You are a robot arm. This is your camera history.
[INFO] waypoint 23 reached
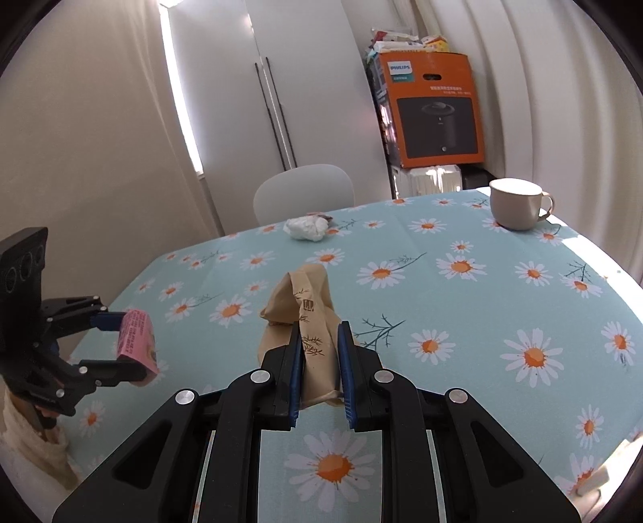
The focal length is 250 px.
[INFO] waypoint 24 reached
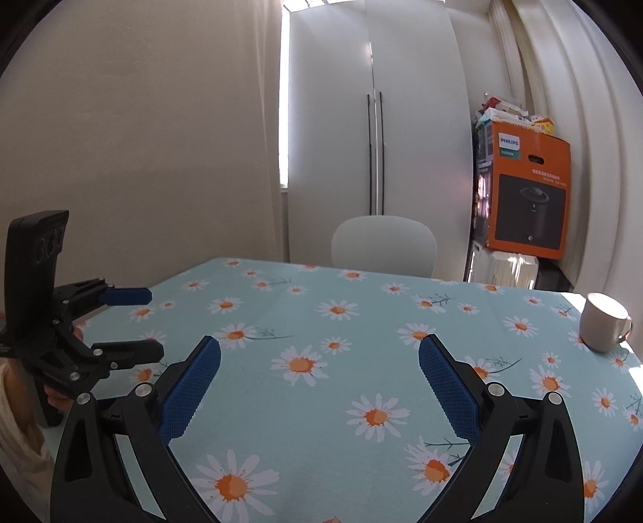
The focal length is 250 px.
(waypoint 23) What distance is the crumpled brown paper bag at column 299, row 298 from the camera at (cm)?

12.1

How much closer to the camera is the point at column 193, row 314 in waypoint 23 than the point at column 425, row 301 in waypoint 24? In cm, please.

6.5

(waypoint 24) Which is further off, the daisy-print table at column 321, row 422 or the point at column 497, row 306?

point at column 497, row 306

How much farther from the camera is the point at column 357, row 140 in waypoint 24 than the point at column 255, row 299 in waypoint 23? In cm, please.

78.5

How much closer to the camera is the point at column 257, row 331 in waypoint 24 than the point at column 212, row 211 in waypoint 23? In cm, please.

102.7

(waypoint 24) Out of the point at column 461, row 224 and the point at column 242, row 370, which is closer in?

point at column 242, row 370

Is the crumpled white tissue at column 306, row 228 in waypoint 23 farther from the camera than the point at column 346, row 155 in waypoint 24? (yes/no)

no

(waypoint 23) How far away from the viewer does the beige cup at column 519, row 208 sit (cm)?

27.6

